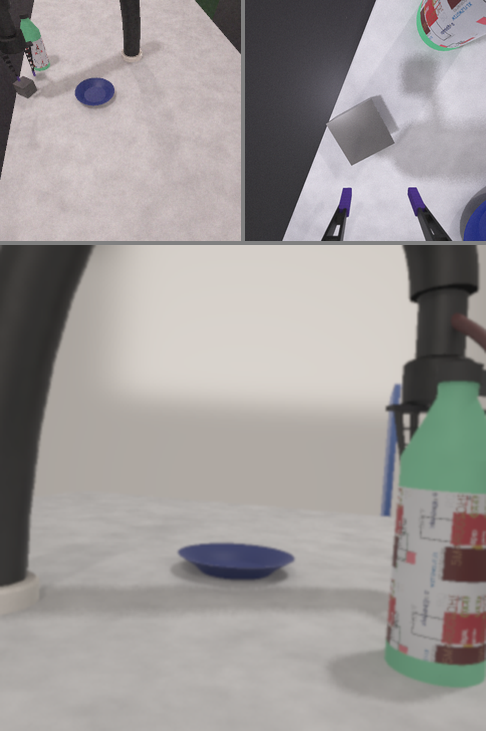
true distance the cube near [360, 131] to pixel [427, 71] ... 11.1 cm
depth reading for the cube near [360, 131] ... 15.8 cm
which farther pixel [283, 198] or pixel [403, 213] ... pixel [283, 198]
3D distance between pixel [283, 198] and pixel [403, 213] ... 108.3 cm
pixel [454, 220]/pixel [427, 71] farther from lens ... pixel [454, 220]
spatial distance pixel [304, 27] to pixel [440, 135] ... 94.4 cm
